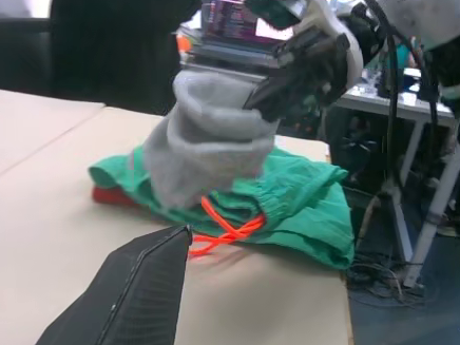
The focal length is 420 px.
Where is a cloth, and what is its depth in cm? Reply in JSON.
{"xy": [115, 18], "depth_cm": 85.5}
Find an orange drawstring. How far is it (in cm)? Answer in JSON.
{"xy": [230, 235], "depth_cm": 40.4}
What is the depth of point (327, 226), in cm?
42.8
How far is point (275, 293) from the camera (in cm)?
35.7
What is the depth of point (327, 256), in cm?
40.4
